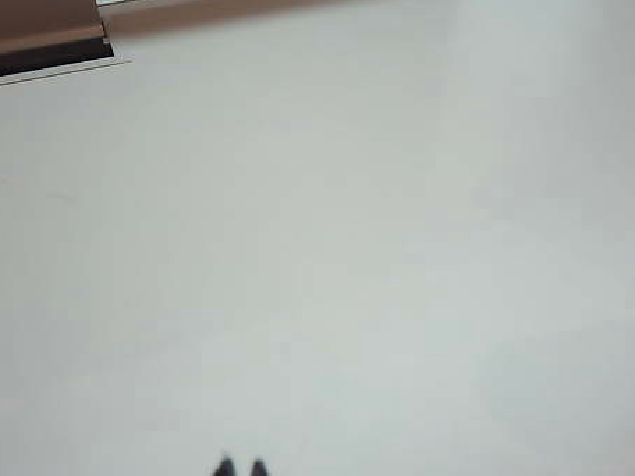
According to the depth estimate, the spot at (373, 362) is 0.260 metres from the camera.
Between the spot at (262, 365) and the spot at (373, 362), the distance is 0.046 metres.
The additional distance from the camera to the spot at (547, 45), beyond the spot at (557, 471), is 0.284 metres.
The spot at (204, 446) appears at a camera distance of 0.232 metres.
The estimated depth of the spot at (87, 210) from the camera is 0.355 metres.
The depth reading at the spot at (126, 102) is 0.463 metres.
